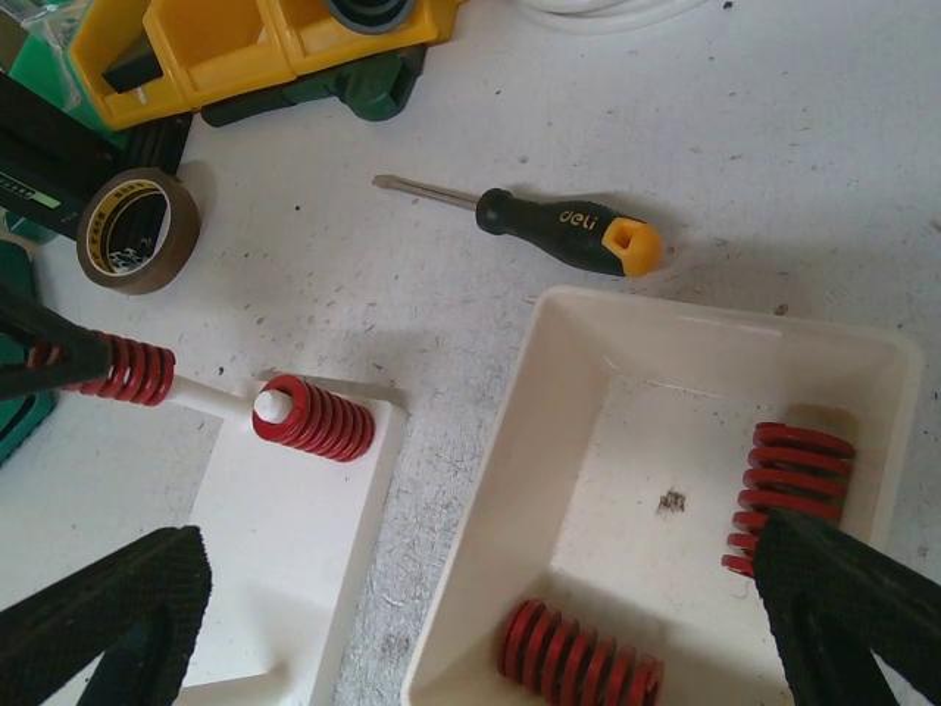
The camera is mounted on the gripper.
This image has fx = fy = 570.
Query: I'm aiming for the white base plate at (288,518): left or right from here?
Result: left
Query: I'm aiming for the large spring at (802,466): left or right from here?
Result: right
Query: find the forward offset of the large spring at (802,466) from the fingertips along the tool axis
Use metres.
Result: 0.077 m
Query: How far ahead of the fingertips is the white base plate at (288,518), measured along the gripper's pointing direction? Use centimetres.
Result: 14.8 cm
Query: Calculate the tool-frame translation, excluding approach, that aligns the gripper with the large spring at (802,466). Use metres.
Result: 0.105 m right, 0.043 m down
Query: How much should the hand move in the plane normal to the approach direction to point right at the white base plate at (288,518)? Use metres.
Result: 0.094 m left, 0.134 m down
